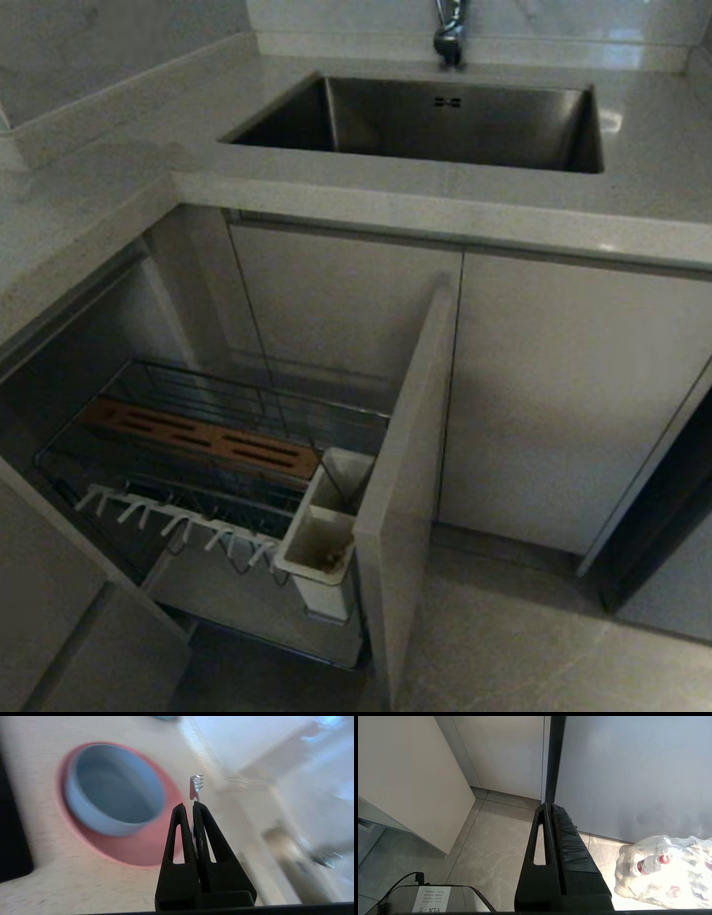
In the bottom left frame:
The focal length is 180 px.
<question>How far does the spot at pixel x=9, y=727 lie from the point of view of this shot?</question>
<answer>Somewhere near 227mm.</answer>
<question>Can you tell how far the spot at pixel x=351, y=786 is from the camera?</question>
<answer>About 789mm.</answer>
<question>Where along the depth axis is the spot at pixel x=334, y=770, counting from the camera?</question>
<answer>About 817mm from the camera.</answer>
